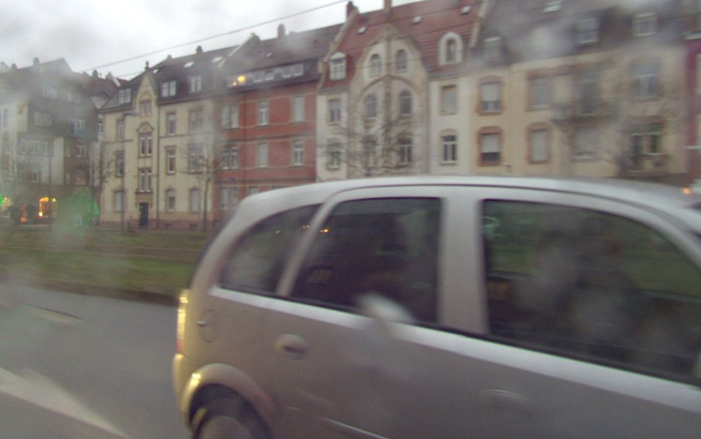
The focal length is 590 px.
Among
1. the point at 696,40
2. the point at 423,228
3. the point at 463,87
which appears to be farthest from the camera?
the point at 463,87

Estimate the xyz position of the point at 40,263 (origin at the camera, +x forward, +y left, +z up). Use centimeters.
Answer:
(1121, 614, -85)

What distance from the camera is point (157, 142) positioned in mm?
55658

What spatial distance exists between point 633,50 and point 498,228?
3834cm

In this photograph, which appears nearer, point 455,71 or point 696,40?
point 696,40

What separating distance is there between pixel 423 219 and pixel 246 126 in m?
49.5

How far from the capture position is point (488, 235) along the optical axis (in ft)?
7.19

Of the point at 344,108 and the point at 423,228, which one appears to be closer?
the point at 423,228

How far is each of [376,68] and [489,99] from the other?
27.2ft

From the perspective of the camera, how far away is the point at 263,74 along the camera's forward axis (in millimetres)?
49360

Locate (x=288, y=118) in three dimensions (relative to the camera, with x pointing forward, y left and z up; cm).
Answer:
(4809, 512, 802)

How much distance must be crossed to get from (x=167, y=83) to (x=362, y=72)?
21.4m

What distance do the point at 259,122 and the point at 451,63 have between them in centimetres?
1685

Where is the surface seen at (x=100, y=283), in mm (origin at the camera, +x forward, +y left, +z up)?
(9407, 4109, -1019)

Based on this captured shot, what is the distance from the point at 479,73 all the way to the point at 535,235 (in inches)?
1578

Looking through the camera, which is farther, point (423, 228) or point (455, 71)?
point (455, 71)

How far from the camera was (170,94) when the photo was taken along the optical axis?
54341 mm

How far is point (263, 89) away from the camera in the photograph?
4930cm

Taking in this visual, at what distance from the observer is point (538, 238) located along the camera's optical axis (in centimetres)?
211

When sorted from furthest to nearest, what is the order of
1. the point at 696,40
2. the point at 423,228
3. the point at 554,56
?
1. the point at 554,56
2. the point at 696,40
3. the point at 423,228

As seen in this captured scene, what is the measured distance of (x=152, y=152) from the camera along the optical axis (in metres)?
55.8

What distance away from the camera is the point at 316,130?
46.7 metres

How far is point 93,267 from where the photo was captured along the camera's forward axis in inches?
417
